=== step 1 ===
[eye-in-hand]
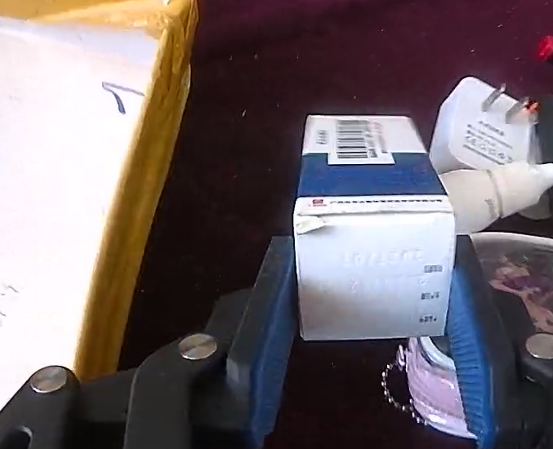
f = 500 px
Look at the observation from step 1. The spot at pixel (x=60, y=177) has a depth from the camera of 17.1 centimeters.
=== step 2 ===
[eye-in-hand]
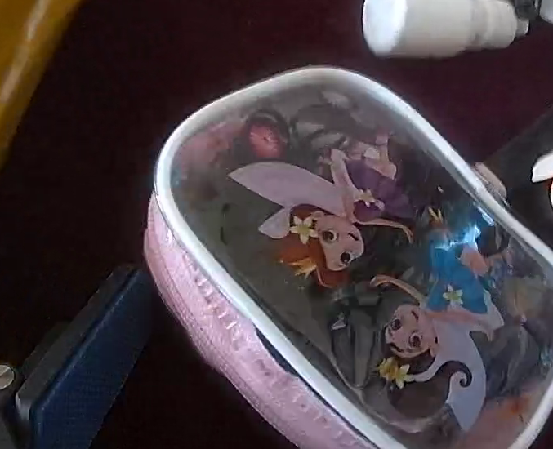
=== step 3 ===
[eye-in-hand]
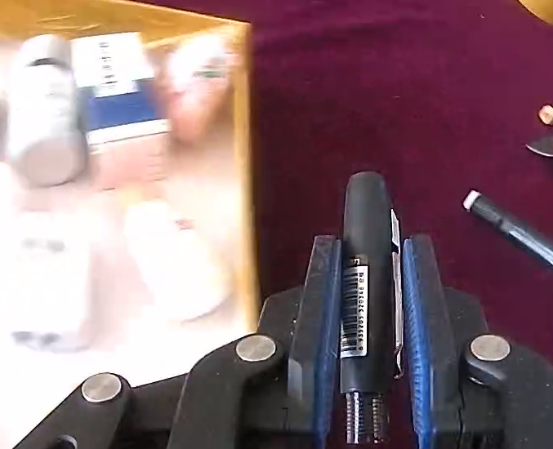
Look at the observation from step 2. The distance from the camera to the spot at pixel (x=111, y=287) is 10.6 centimeters.
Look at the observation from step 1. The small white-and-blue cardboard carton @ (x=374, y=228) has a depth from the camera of 10.5 centimeters.
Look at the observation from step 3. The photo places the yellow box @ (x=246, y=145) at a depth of 21.6 centimeters.
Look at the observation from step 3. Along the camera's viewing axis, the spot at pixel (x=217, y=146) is 25.6 centimeters out.
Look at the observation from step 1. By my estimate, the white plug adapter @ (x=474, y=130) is 19.3 centimeters from the camera.
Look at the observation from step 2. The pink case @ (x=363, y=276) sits 9.6 centimeters from the camera.
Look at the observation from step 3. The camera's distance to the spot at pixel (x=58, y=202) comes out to 21.8 centimeters.
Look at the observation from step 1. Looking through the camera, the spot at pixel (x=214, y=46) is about 21.1 centimeters away.
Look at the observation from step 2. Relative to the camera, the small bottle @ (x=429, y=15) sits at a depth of 13.9 centimeters.
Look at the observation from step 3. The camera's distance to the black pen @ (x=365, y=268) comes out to 10.9 centimeters.
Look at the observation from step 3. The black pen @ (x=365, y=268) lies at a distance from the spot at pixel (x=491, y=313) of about 16.2 centimeters.
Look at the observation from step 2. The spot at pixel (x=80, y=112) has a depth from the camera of 13.6 centimeters.
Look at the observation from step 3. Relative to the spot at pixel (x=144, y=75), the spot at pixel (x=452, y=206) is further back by 4.8 centimeters.
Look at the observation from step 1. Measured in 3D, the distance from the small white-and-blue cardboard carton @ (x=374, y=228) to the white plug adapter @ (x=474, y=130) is 11.4 centimeters.
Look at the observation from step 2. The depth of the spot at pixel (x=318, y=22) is 15.5 centimeters.
